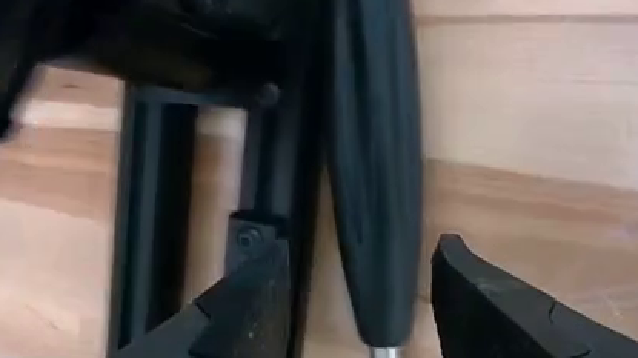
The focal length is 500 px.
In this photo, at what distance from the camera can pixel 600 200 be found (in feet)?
0.458

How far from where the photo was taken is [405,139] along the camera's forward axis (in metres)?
0.140

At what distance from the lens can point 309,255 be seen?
0.172 m

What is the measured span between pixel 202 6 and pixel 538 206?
10.8cm

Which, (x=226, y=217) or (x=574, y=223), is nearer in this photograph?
(x=574, y=223)

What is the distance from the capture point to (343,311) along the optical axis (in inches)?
6.90

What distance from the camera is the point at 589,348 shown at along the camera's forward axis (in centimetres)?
6.2

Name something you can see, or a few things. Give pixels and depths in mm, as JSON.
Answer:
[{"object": "black-handled screwdriver", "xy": [372, 172], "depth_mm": 141}, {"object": "black frame rail", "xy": [156, 217], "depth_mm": 188}]

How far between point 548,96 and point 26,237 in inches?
9.51

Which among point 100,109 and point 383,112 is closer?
point 383,112

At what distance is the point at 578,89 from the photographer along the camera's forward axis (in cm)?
14.1

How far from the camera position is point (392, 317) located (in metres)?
0.148

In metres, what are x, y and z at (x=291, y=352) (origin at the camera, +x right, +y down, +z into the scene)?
(-0.010, 0.060, 0.172)

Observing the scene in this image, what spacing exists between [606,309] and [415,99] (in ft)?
0.263

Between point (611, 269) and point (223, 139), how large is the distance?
13.5cm

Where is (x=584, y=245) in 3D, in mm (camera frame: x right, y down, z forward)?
(76, 19, 142)

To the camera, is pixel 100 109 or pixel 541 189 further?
pixel 100 109

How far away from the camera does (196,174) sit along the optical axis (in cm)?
19.6
